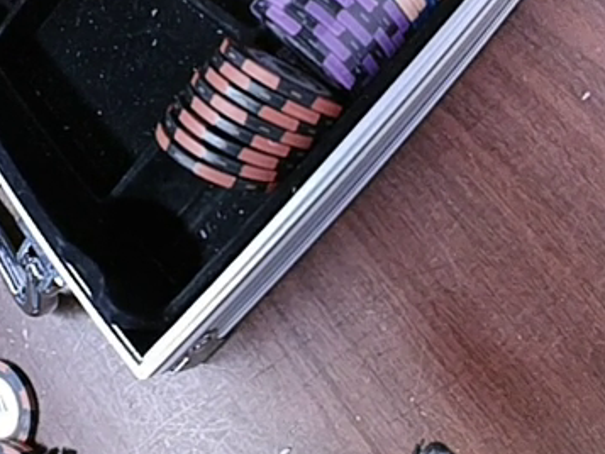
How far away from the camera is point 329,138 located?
148 mm

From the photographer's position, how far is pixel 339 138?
14.7cm

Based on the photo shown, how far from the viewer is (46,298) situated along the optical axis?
0.597 ft

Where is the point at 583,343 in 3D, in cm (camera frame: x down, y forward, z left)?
(3.3, 14.6, -7.9)

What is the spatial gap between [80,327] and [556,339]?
158 mm

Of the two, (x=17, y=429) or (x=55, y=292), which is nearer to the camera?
(x=55, y=292)

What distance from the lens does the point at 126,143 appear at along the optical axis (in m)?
0.192

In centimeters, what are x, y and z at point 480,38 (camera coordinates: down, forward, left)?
(-5.3, 15.4, -5.2)

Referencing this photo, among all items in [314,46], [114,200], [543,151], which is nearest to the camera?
[314,46]

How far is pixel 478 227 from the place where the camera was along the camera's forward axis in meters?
0.159

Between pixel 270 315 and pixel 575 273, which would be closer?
pixel 575 273

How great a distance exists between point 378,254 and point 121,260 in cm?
7.5

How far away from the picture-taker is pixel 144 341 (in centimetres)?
15.4

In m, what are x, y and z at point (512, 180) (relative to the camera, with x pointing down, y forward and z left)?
(-0.012, 0.157, -0.060)

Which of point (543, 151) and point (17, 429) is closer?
point (543, 151)

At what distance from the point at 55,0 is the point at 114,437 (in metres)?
0.175

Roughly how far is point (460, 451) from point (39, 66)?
208mm

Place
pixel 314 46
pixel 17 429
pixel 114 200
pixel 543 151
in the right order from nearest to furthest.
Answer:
1. pixel 314 46
2. pixel 543 151
3. pixel 114 200
4. pixel 17 429

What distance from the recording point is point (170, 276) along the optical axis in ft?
0.564

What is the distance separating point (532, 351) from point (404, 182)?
0.062m

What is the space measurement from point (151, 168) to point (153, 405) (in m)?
0.080

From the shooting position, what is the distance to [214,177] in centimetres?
14.2

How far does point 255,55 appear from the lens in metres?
0.147
